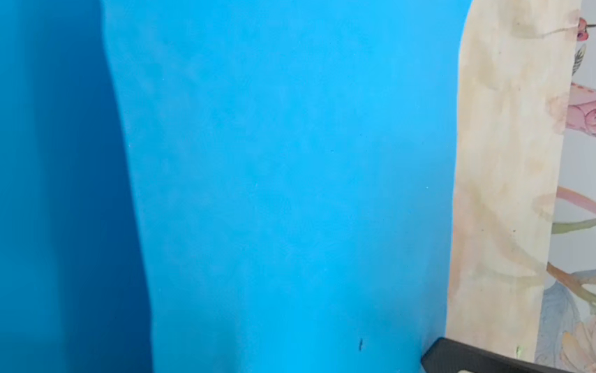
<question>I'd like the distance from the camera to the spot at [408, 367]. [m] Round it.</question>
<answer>0.21 m</answer>
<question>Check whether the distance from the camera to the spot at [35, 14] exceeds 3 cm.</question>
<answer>yes</answer>
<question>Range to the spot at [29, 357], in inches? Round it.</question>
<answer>3 in</answer>
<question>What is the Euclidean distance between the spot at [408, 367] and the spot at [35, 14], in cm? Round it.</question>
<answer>20 cm</answer>
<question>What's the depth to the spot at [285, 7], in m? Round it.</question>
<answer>0.10 m</answer>
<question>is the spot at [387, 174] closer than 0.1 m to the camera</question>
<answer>no</answer>
